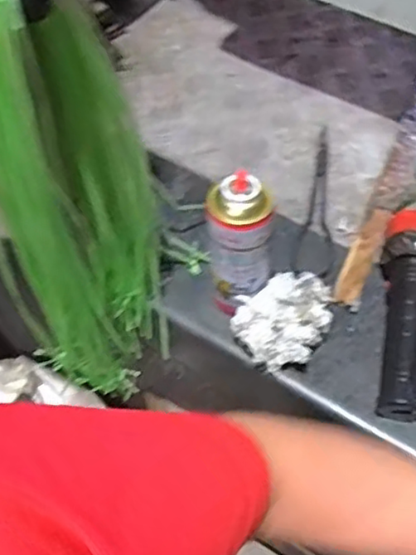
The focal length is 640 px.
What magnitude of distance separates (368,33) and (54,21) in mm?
737

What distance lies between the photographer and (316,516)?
0.342 meters

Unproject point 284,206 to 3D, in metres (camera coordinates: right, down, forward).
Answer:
(0.100, -0.087, 0.828)

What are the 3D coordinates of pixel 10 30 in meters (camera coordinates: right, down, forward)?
(-0.130, -0.162, 0.459)

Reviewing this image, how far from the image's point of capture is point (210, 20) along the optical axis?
1.098 metres

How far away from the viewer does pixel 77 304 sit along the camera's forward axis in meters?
0.681

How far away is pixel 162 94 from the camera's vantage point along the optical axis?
97.0 cm

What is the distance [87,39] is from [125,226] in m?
0.195

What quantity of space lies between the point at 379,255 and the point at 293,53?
1.415ft

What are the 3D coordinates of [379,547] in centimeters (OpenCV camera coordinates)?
(9.6, 15.0, 33.8)

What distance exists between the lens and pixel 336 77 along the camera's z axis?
0.993 metres

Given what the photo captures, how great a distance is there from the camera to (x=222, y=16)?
1.110 m

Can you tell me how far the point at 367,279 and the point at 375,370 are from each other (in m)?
0.117

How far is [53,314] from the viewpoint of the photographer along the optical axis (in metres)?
0.699

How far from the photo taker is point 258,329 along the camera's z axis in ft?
2.194

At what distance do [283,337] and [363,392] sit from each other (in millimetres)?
106

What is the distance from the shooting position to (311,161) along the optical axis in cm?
88.5

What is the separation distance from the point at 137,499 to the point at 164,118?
2.511ft
